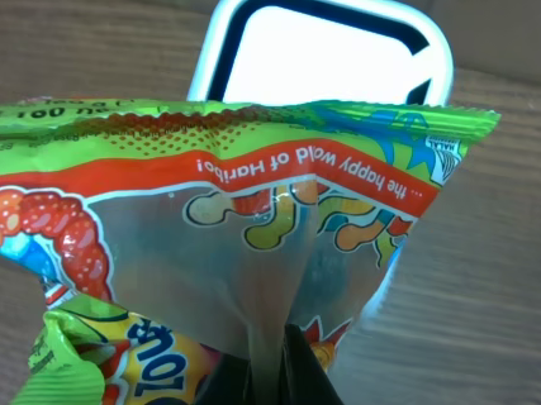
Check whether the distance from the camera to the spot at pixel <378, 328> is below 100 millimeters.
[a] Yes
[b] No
[b] No
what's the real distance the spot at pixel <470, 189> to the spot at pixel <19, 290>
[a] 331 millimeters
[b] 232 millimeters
[b] 232 millimeters
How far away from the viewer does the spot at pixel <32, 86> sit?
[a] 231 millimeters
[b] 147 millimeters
[a] 231 millimeters
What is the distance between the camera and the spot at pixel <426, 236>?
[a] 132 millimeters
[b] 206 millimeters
[b] 206 millimeters
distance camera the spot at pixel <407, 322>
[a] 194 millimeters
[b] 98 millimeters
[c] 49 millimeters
[a] 194 millimeters
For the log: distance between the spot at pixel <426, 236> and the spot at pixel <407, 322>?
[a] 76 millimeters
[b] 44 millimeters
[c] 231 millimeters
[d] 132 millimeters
[b] 44 millimeters
